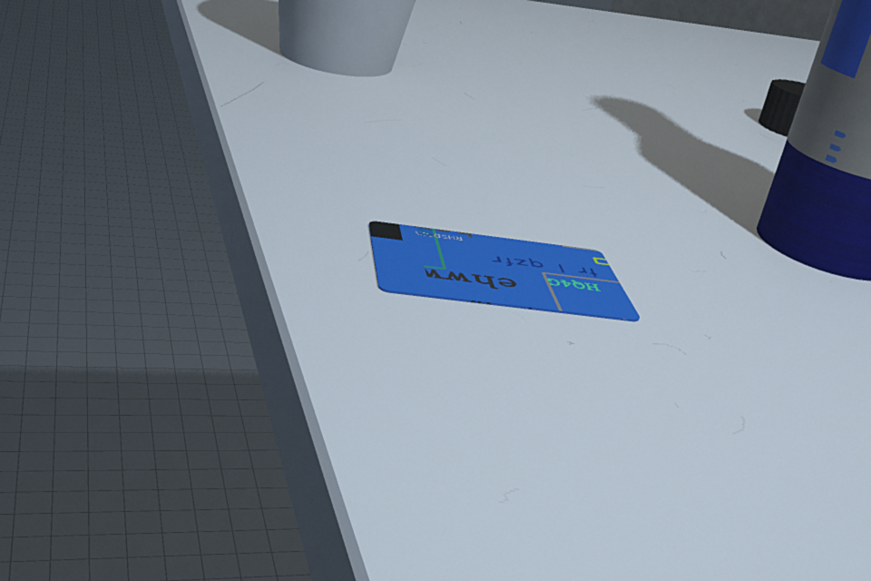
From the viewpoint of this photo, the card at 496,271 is 1.2 feet away.
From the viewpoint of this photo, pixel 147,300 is 7.2 feet away.
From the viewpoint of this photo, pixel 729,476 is 0.9 feet away.
